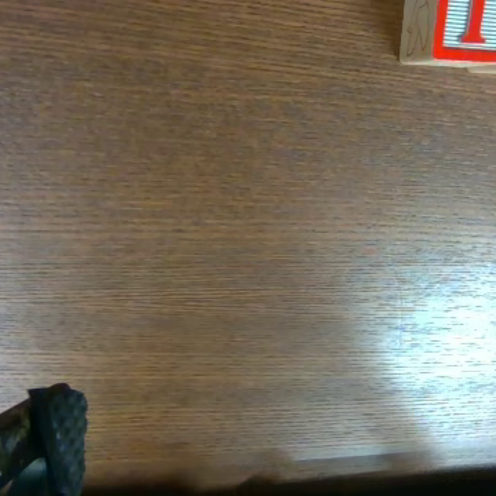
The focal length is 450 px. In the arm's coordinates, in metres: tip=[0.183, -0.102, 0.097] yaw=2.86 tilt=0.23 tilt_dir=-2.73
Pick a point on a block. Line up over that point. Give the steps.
Block: pixel (456, 29)
Spot straight below the gripper: (259, 248)
Gap right in the picture ~ 0.067 m
Gap up in the picture ~ 0.087 m
Picture right, in the arm's axes = (cos(yaw), sin(yaw)) = (cos(2.86), sin(2.86)) = (-0.961, 0.278)
Picture up, in the arm's axes = (-sin(yaw), cos(yaw)) = (-0.278, -0.961)
Move = gap right * picture right + gap up * picture up = 0.067 * (-0.961, 0.278) + 0.087 * (-0.278, -0.961) = (-0.089, -0.065) m
Goal = tip + move = (0.183, -0.102) + (-0.089, -0.065) = (0.094, -0.167) m
Length of the move = sqrt((-0.089)**2 + (-0.065)**2) = 0.110 m
Lined up before moving (within 0.02 m)? 0.110 >= 0.02, so no
